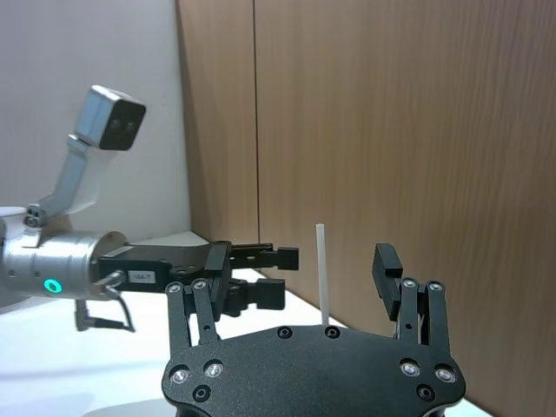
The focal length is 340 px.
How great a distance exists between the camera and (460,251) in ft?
1.24

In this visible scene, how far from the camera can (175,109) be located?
1049mm

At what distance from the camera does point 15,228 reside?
0.27 meters

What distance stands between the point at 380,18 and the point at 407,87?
0.10 metres

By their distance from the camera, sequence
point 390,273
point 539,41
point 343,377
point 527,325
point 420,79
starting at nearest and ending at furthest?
point 343,377
point 390,273
point 539,41
point 527,325
point 420,79

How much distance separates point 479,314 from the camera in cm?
37.1

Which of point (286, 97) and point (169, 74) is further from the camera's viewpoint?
point (169, 74)

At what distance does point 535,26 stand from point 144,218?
1.02 meters

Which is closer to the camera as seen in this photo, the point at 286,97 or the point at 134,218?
the point at 286,97

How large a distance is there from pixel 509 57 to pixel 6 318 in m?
0.83

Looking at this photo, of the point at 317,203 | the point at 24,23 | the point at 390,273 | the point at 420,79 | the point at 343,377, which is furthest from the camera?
the point at 24,23

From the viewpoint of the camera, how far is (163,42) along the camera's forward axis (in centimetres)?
98.2

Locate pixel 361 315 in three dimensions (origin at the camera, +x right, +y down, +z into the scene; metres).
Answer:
(0.123, 0.162, 0.511)

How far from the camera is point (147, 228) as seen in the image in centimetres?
107.9

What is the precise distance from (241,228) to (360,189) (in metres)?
0.42

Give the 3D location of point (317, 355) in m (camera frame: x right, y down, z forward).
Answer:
(0.012, 0.047, 0.109)

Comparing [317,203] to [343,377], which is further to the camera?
[317,203]

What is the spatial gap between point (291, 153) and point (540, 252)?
0.39m

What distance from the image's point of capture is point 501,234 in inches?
13.48

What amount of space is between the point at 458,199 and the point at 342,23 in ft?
0.95

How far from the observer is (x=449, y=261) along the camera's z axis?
1.280 ft

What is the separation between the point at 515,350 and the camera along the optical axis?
34.6cm

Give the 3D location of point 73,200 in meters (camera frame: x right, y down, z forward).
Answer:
(-0.165, -0.006, 0.271)
